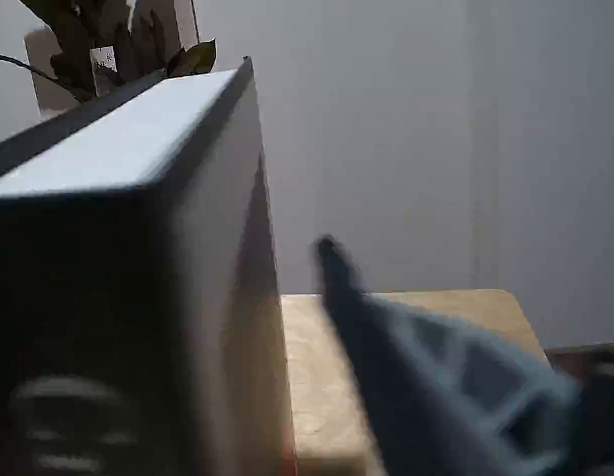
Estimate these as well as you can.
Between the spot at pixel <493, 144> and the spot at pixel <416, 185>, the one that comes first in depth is the spot at pixel <493, 144>.
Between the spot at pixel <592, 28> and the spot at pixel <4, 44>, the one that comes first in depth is the spot at pixel <592, 28>.
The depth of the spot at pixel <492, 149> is 1.38 m.
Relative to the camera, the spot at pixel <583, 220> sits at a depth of 1.41 m.
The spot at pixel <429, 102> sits 1.47 m from the camera.
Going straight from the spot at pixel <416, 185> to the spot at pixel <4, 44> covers 1.45 m.
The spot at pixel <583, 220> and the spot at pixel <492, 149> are 0.32 m apart.
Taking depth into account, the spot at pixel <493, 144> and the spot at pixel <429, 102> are 0.23 m apart.
